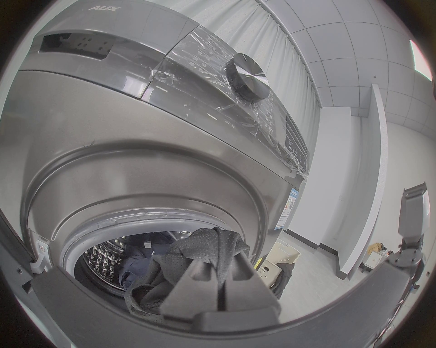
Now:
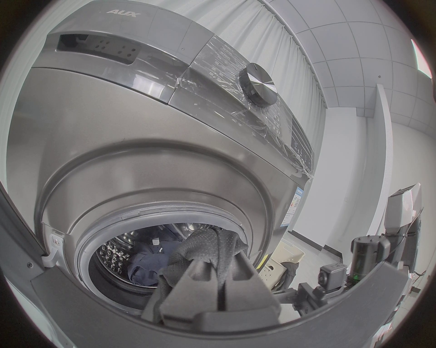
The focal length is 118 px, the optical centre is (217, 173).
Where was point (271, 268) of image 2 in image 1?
[266, 269]
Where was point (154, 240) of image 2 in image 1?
[146, 244]
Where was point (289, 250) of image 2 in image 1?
[284, 250]
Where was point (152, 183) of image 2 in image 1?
[129, 188]
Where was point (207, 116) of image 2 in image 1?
[187, 111]
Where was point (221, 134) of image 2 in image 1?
[204, 132]
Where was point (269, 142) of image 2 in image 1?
[260, 141]
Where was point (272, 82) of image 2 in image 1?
[263, 74]
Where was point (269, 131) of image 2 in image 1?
[261, 129]
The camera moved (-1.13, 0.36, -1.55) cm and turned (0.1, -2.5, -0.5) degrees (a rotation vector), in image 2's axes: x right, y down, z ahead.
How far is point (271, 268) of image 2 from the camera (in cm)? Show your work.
Same point in image 1: (266, 269)
Lens distortion: too large to triangulate
Estimated depth ≈ 47.7 cm
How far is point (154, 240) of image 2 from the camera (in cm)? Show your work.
Same point in image 1: (146, 244)
Lens distortion: too large to triangulate
Estimated depth ≈ 42.8 cm
